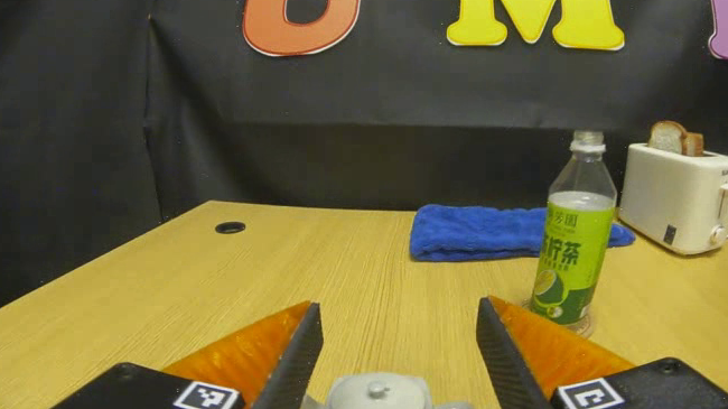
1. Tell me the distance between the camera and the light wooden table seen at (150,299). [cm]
about 34.5 centimetres
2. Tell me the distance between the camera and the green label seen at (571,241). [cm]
about 24.0 centimetres
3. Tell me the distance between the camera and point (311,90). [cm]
about 62.8 centimetres
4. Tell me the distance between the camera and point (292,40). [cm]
about 61.9 centimetres
